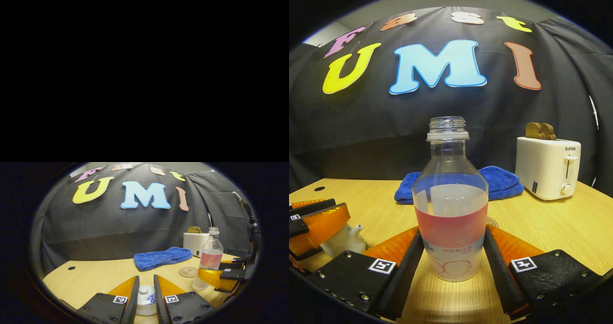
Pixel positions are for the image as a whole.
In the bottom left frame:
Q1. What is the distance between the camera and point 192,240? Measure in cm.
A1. 45.6

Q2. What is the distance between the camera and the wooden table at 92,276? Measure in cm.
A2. 25.6

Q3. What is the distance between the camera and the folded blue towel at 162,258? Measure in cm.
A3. 38.7

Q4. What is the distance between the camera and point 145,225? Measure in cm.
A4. 51.6

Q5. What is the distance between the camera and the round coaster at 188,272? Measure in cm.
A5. 26.2

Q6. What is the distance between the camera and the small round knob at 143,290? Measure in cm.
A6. 11.2

